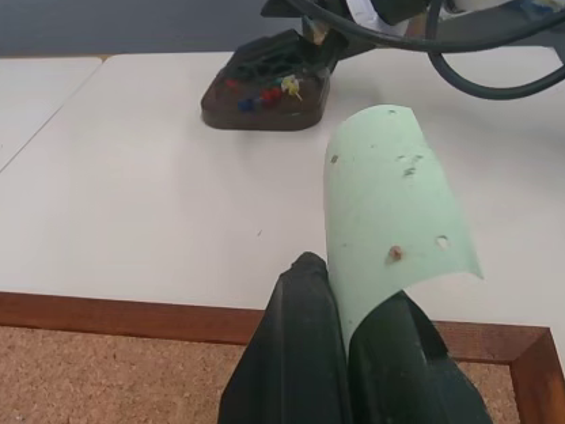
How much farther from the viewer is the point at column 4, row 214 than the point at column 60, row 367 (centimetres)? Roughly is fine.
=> 11 cm
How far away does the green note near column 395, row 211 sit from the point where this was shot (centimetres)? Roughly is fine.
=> 8 cm
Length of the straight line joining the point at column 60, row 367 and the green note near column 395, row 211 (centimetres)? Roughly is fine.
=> 20 cm
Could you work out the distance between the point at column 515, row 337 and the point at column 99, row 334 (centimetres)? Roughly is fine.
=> 18 cm
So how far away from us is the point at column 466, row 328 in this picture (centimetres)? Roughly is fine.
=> 22 cm
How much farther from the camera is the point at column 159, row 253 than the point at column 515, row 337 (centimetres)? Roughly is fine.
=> 8 cm
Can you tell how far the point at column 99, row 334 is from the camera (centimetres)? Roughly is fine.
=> 24 cm
